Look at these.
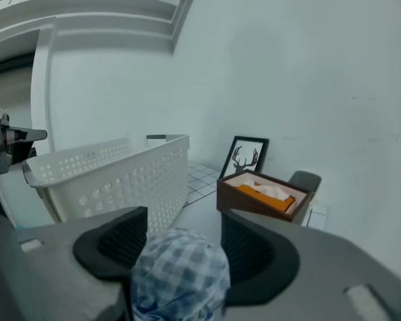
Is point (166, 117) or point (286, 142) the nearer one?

Point (286, 142)

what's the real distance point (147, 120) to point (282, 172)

893 millimeters

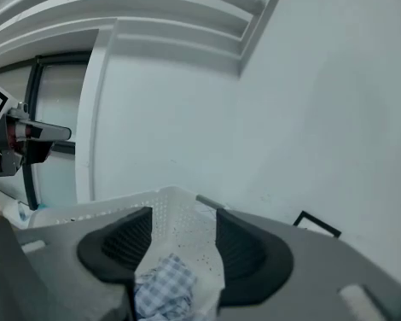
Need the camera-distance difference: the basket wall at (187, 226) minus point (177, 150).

-466 millimeters

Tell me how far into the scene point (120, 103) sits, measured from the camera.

664 millimeters

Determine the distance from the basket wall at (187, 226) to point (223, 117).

738 millimeters

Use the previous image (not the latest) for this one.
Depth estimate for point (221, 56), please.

517 millimeters

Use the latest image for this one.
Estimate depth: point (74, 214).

173 millimeters

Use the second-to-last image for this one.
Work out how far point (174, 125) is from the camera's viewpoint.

1019 millimeters

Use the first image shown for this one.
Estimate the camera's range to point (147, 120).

878 millimeters

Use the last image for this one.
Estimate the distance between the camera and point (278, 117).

536 millimeters

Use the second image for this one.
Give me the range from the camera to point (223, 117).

874 millimeters

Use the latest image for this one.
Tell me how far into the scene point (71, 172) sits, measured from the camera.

893 millimeters

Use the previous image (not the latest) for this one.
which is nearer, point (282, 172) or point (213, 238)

Point (213, 238)

